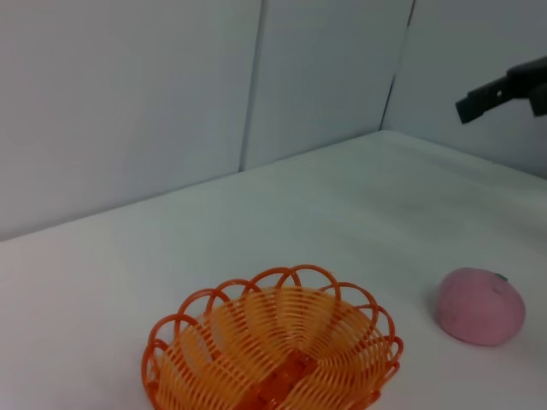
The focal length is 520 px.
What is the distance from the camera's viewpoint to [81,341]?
333mm

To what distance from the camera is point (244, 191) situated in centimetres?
57.2

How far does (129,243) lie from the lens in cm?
44.4

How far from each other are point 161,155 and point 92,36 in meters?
0.139

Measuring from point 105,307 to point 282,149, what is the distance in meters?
0.365

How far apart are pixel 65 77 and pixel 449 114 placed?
24.78 inches

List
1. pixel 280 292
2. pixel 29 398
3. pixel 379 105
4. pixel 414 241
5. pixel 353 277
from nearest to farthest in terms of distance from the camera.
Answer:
1. pixel 29 398
2. pixel 280 292
3. pixel 353 277
4. pixel 414 241
5. pixel 379 105

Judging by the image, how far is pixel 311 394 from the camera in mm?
301

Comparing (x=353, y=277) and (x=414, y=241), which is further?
(x=414, y=241)

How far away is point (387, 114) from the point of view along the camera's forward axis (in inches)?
35.38

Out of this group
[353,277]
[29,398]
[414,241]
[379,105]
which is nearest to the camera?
[29,398]

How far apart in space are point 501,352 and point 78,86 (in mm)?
380

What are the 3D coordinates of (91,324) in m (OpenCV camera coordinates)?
(-0.117, 0.078, 0.348)

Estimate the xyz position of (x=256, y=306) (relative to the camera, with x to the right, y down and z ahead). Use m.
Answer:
(-0.007, 0.064, 0.337)

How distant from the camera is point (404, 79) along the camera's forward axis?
2.839 ft

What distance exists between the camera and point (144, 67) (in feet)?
1.481

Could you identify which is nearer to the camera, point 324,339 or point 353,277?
point 324,339

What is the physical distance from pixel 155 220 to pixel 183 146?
0.291 ft

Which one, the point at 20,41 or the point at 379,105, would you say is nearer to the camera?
the point at 20,41

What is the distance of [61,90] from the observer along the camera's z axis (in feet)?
1.326

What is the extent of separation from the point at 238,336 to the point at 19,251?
20.2 centimetres

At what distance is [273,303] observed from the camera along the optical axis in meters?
0.345

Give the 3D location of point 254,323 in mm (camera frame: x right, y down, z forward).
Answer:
(-9, 74, 332)
